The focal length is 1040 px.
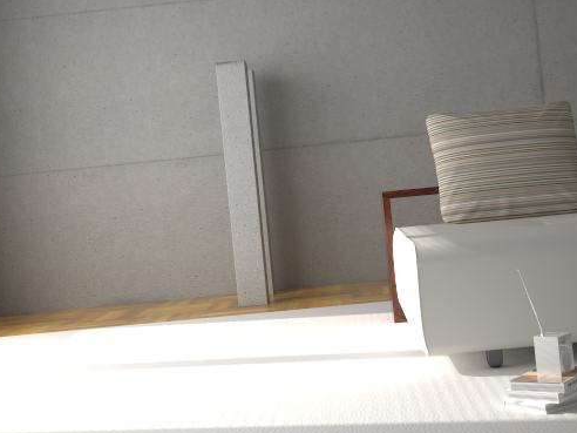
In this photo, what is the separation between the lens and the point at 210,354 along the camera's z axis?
520 cm

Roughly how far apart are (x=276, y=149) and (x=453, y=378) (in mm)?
4259

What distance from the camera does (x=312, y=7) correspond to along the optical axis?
8006mm

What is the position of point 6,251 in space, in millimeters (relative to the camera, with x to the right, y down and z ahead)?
(-2218, 274, 8209)

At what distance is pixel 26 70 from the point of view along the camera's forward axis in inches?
321

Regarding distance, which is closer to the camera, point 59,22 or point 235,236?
point 235,236

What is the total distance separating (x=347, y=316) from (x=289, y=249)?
2.00 metres

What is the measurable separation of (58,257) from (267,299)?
6.41 ft

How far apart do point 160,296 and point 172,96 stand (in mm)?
1561

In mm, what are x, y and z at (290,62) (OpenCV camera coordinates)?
(14, -1197, 8028)

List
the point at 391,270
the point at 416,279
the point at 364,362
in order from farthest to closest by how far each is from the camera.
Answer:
the point at 391,270 → the point at 364,362 → the point at 416,279

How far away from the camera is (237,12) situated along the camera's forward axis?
8.04 meters

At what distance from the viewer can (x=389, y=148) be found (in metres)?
8.01

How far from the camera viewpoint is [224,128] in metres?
7.12

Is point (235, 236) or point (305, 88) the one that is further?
point (305, 88)

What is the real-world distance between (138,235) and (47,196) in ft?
2.58

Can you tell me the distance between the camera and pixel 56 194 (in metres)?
8.17

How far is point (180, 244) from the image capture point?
8133 millimetres

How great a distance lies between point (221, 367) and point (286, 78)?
3.71m

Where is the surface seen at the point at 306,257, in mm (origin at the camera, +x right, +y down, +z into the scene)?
(142, 317, 8079)

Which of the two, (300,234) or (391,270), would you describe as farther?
(300,234)

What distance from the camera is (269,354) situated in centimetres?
502

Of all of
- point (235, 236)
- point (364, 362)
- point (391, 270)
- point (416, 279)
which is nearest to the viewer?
point (416, 279)
